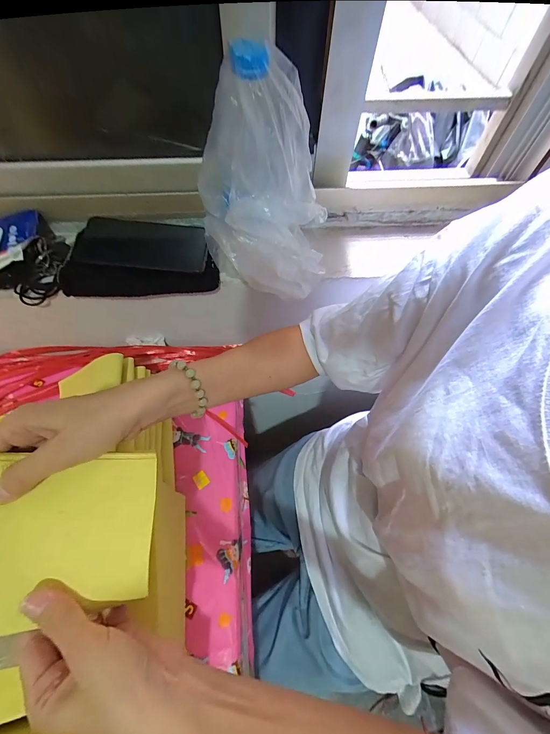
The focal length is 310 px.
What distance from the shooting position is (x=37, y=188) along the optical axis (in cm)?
40.5

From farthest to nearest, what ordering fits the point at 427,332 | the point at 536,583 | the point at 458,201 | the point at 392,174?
the point at 392,174 → the point at 458,201 → the point at 427,332 → the point at 536,583

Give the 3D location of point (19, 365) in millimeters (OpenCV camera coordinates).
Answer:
(-413, -2, 501)

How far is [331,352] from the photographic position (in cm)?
34.1

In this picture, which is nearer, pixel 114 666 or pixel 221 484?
pixel 114 666

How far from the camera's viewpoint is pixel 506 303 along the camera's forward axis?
0.204 m

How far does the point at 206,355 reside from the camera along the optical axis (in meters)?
0.504

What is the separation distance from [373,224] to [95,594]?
0.535 m

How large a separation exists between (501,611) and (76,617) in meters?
0.268

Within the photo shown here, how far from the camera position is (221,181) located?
33.6 centimetres

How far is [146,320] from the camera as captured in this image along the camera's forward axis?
485 millimetres

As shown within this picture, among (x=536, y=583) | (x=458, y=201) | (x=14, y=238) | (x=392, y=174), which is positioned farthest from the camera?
(x=392, y=174)

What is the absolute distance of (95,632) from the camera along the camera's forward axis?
201 millimetres

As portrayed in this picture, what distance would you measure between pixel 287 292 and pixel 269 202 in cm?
10.4

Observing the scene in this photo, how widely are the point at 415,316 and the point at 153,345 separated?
1.332ft

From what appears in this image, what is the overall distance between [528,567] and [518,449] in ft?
0.207

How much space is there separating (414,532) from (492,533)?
85 mm

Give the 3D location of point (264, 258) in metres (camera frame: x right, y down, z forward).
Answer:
(-0.012, -0.122, 0.352)

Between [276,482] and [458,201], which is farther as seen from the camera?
[276,482]

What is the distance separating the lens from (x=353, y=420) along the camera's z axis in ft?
1.902

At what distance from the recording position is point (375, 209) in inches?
17.83

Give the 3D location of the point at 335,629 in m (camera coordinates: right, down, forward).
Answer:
(0.090, 0.394, 0.465)

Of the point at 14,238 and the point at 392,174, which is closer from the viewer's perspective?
the point at 14,238
